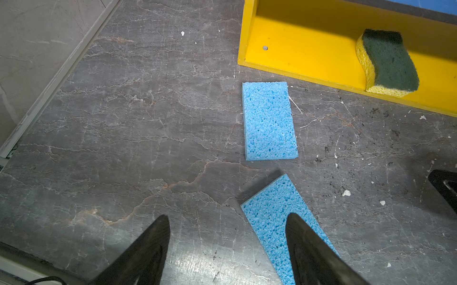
Q: Reading the picture as a north-up map, is the green sponge at x=388, y=64 further south than the light blue sponge at x=270, y=140?
A: No
Q: If this photo were rotated 90 degrees clockwise, would the light blue sponge at x=270, y=140 end up below or above the green sponge at x=388, y=64?
A: Above
Q: If you reflected this image in a mirror held along its bottom edge, would the reflection show the light blue sponge at x=270, y=140 to the left or right of the green sponge at x=388, y=64?
A: Left
